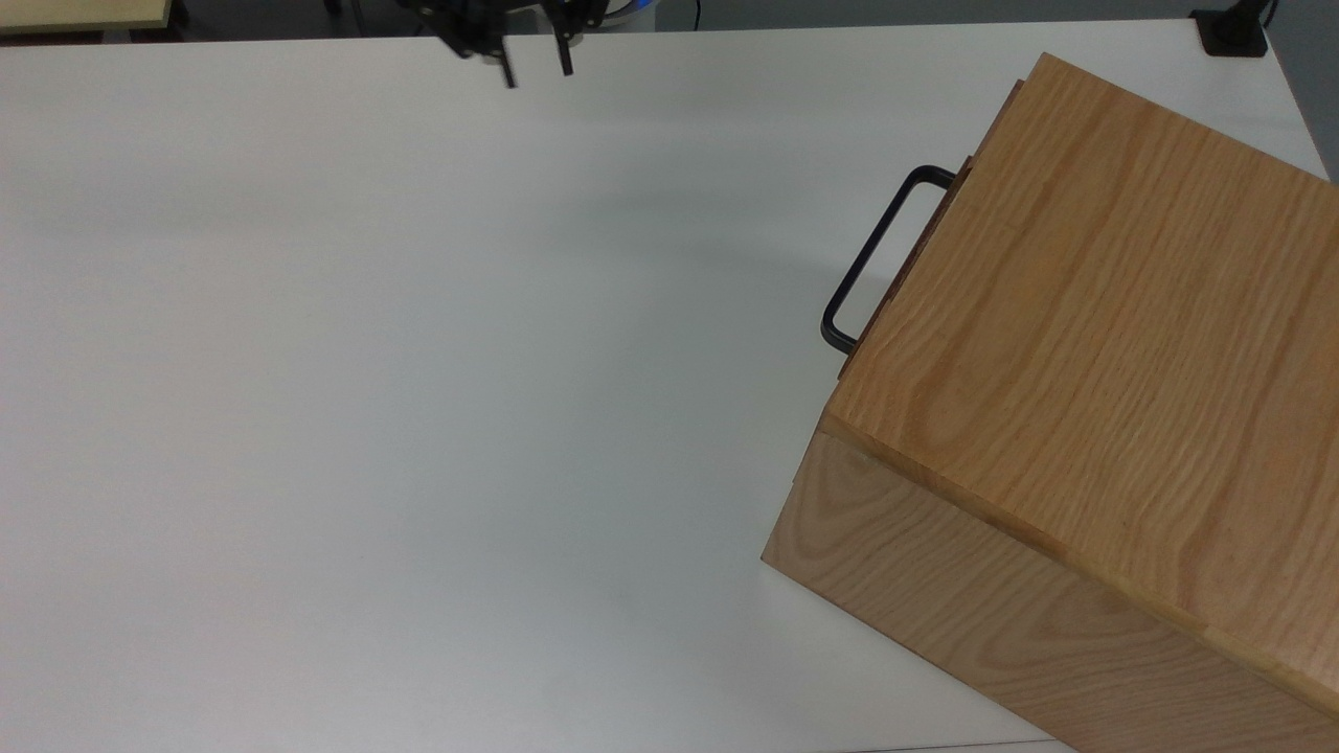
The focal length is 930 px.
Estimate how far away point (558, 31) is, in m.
0.64
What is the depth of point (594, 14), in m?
0.63
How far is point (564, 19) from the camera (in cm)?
62.9
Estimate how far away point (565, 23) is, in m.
0.63
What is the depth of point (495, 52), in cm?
63.8
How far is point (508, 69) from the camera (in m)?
0.66
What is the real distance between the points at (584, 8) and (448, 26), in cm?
9.4
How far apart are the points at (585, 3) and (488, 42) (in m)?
0.07
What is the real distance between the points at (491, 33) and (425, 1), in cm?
4.7
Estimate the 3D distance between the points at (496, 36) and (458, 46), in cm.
2.6
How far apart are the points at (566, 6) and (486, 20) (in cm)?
5.9
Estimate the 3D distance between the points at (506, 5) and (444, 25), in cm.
4.5
